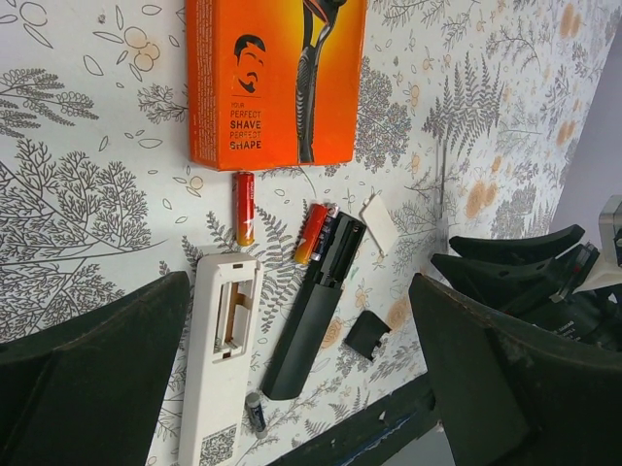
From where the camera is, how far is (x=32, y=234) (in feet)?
0.525

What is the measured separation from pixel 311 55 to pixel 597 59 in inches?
25.46

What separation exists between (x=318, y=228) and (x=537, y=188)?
0.496m

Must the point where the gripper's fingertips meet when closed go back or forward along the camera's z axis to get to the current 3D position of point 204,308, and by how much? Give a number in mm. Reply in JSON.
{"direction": "forward", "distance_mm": 62}

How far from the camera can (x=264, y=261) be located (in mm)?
253

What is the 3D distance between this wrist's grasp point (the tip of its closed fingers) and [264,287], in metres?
0.115

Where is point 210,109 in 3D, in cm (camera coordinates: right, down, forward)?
(-4.3, -5.9, 17.6)

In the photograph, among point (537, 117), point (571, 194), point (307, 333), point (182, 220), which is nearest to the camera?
point (182, 220)

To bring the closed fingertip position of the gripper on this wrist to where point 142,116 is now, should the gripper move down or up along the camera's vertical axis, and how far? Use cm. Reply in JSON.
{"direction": "up", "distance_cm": 7.4}

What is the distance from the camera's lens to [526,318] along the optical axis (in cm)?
32.6

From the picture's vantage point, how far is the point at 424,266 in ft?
1.352

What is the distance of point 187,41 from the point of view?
0.580 ft

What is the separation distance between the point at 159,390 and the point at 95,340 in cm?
4.6

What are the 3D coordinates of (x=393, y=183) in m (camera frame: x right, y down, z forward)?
(0.077, -0.045, 0.325)

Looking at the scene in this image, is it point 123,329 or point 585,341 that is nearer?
point 123,329

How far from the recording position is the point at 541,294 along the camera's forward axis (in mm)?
308

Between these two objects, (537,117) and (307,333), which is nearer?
(307,333)

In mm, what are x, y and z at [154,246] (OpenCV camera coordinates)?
(-78, 5, 198)

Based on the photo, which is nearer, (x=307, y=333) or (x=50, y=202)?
(x=50, y=202)

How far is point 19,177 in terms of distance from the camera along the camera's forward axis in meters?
0.151

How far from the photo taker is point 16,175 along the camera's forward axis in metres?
0.150

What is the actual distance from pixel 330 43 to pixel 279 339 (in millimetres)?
203

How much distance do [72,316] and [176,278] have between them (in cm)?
8.1

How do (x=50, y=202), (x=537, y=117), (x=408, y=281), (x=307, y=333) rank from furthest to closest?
(x=537, y=117) > (x=408, y=281) > (x=307, y=333) > (x=50, y=202)

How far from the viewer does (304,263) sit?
267 millimetres

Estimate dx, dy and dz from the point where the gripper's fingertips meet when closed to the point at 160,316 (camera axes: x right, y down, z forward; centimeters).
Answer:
(-4.4, 0.7, -2.8)
